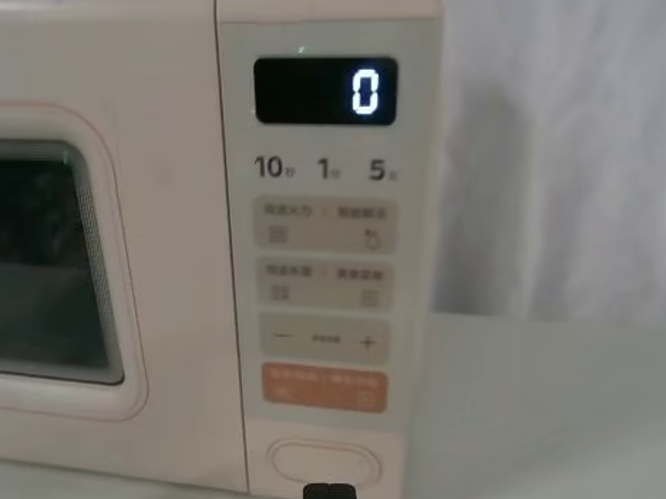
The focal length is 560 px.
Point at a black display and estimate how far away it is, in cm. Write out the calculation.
Pixel: (322, 91)
Edges: (255, 90), (396, 90)
Size in pixels = 396 - 255 = 141 px
Physical size ≈ 5.2 cm
Distance = focal length · physical size / size in pixels = 560 · 5.2 / 141 = 20.7 cm
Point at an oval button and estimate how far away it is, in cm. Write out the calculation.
Pixel: (303, 461)
Edges: (267, 458), (381, 466)
Size in pixels = √((381 - 267)² + (466 - 458)²) = 114 px
Physical size ≈ 5.8 cm
Distance = focal length · physical size / size in pixels = 560 · 5.8 / 114 = 28.5 cm
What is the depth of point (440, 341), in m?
0.468
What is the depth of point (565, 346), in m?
0.460
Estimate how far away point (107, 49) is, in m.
0.211
